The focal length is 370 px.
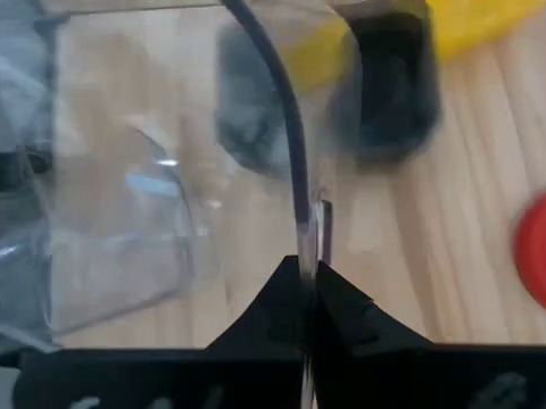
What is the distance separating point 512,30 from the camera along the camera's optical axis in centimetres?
43.2

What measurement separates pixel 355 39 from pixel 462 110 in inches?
5.91

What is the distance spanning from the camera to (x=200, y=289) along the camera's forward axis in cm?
44.5

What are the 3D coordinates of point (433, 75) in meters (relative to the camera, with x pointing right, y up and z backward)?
(0.145, 0.116, -0.332)

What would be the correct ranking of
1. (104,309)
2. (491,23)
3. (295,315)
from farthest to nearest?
(104,309) > (491,23) > (295,315)

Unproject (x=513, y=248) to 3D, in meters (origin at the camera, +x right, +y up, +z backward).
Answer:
(0.253, -0.046, -0.387)

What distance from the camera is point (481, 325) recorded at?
38.2cm

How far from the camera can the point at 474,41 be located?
41.7 cm

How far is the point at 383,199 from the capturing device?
42.3 cm

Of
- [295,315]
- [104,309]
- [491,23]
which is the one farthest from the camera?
[104,309]

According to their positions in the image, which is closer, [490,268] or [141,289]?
[490,268]

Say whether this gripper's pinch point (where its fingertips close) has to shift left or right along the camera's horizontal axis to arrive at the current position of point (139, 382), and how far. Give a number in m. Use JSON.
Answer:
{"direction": "left", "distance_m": 0.022}

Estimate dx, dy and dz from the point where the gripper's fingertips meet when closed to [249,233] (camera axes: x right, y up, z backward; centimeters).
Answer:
(-3.8, -1.6, -33.8)

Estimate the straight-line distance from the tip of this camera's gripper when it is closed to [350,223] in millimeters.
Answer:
327

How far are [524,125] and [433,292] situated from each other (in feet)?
0.702

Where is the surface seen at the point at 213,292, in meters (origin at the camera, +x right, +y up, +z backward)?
(-0.072, -0.106, -0.442)

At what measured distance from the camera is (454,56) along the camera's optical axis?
1.429 feet

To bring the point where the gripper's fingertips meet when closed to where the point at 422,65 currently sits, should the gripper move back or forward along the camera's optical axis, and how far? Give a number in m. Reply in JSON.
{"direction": "forward", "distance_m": 0.249}

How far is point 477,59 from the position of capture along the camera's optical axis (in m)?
0.434

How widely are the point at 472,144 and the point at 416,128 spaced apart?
4.38 inches

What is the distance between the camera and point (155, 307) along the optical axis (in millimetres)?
452

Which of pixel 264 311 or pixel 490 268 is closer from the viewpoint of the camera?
pixel 264 311

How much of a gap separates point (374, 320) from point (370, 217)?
1.206ft

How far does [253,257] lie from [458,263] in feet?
0.749

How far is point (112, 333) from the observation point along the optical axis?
45.5 centimetres

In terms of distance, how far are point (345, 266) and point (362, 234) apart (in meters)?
0.041

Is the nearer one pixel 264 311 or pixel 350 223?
pixel 264 311
